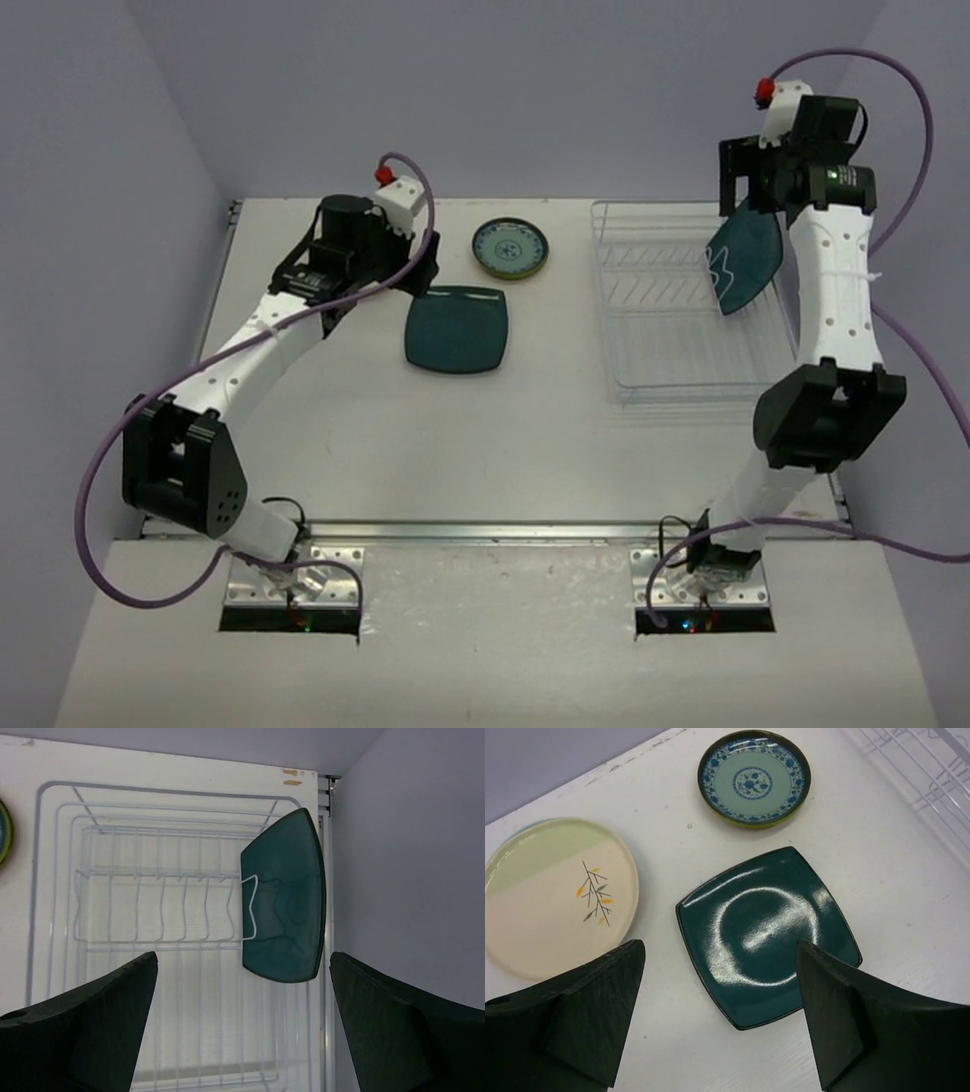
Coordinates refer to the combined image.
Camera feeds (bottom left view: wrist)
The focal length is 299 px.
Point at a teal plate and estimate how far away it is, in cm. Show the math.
Location: (284, 899)
Edge pixels: (282, 819), (284, 982)
Apparent size = √((284 - 282)² + (982 - 819)²) = 163 px
Actual size ≈ 17.7 cm
Depth = focal length · actual size / apparent size = 299 · 17.7 / 163 = 32.5 cm
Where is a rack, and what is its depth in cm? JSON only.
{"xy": [163, 872], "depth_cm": 44.3}
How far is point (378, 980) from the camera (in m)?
0.10
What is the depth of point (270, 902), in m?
0.35
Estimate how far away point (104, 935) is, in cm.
42.2
